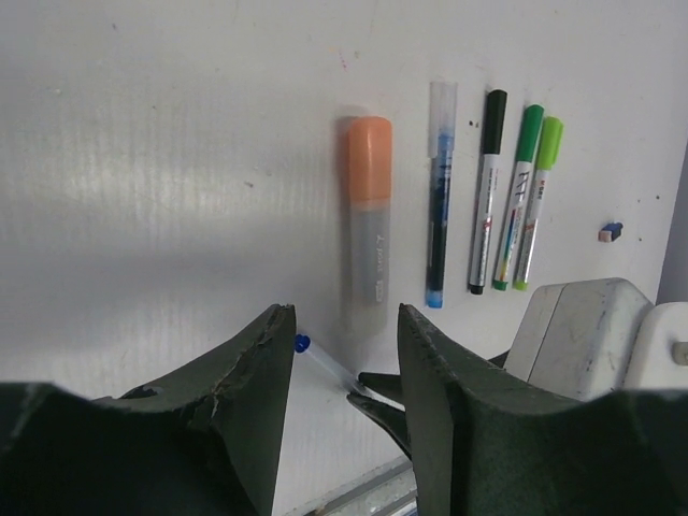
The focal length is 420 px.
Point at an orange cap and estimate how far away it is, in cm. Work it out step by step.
Position in the image: (369, 131)
Edge pixels: (370, 116), (370, 200)
Size in the image = 200 - 116 = 84 px
Actual size: about 4.1 cm
Depth = focal length * actual size / size in the image = 420 * 4.1 / 84 = 20.5 cm
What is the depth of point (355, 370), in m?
0.252
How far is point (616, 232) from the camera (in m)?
0.447
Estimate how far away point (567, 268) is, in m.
0.411
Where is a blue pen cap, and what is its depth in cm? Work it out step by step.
Position in the image: (443, 91)
Edge pixels: (441, 144), (443, 82)
Size in the image = sqrt((443 - 441)^2 + (144 - 82)^2) = 62 px
Actual size: about 3.7 cm
Depth = focal length * actual size / size in the image = 420 * 3.7 / 62 = 25.1 cm
